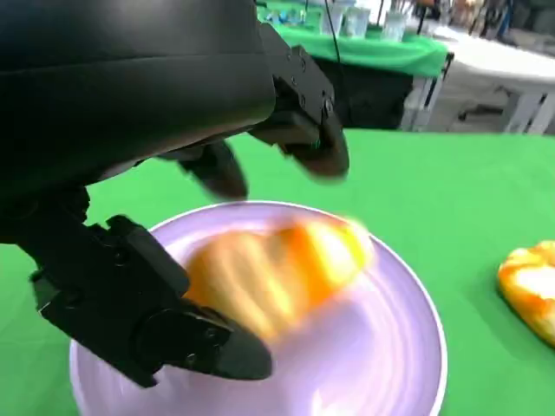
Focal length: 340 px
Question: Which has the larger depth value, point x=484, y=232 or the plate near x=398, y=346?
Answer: Point x=484, y=232

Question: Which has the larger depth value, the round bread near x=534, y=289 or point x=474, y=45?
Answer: Point x=474, y=45

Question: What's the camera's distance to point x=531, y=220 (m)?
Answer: 0.347 m

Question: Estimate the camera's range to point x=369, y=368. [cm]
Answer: 18.8 cm

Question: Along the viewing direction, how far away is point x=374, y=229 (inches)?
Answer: 12.1 in

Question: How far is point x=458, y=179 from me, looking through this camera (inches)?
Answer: 16.3 in

